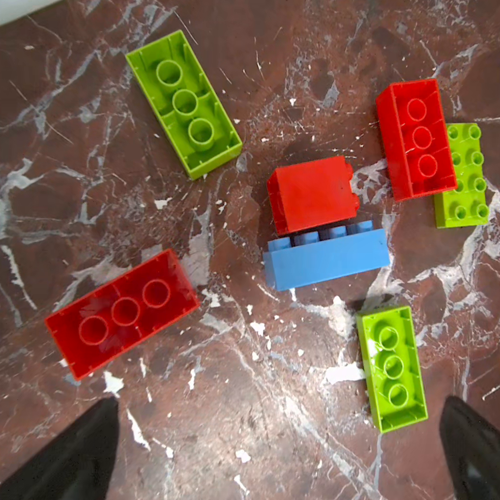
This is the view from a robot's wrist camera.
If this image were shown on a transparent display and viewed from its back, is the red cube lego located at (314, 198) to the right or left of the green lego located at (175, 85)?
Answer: Left.
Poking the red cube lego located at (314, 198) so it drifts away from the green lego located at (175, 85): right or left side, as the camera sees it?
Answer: Left.
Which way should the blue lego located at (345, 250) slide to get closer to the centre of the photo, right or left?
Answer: Left.
